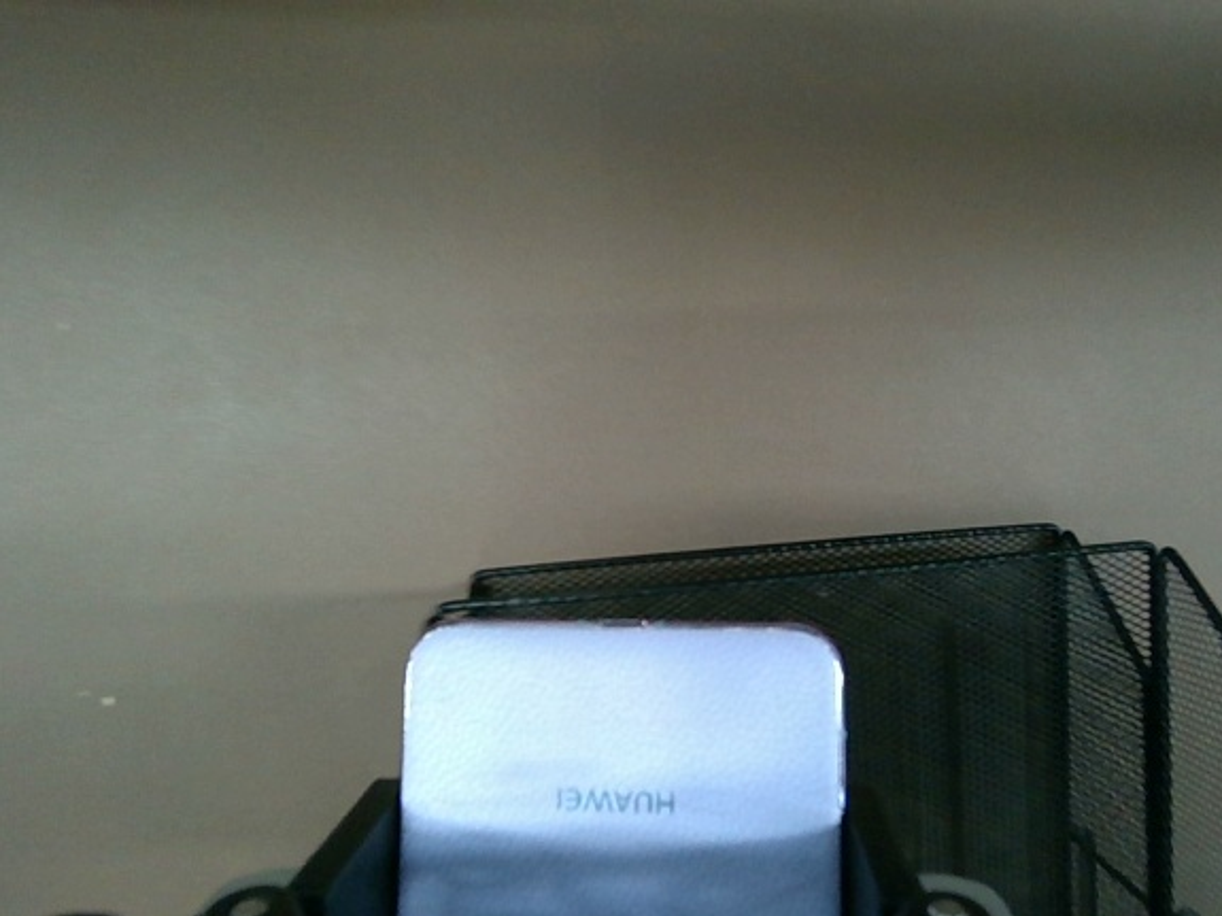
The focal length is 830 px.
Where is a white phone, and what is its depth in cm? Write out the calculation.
Position in the image: (625, 787)
Endpoints: (402, 820), (840, 820)
Apparent size = 840 − 402 = 438 px
Actual size ≈ 7.5 cm
Depth = focal length × actual size ÷ apparent size = 830 × 7.5 ÷ 438 = 14.2 cm
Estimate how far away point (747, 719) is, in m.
0.141
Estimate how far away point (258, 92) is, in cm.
30.6
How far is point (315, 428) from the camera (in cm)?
31.5
